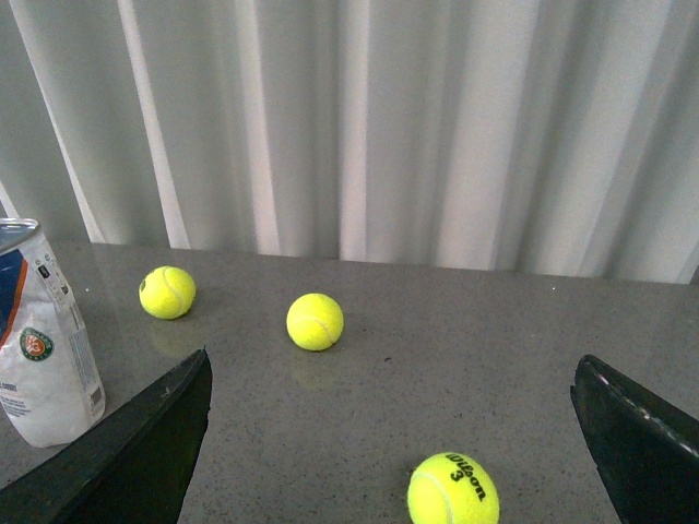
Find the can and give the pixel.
(43,342)

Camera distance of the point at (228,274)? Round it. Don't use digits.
sixty-seven centimetres

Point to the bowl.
bowl not visible

